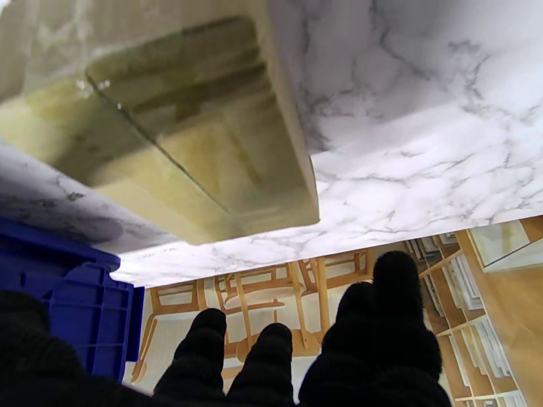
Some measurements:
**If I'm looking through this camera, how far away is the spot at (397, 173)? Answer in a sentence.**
The estimated depth of the spot at (397, 173) from the camera is 23.3cm.

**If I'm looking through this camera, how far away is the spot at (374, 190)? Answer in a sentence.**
The estimated depth of the spot at (374, 190) from the camera is 25.4cm.

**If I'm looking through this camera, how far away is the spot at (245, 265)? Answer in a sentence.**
The estimated depth of the spot at (245, 265) from the camera is 42.2cm.

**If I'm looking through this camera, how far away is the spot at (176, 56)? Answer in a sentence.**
The estimated depth of the spot at (176, 56) from the camera is 7.1cm.

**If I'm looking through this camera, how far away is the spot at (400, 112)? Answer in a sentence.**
The estimated depth of the spot at (400, 112) from the camera is 17.1cm.

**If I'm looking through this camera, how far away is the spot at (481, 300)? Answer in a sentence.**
The estimated depth of the spot at (481, 300) from the camera is 61.3cm.

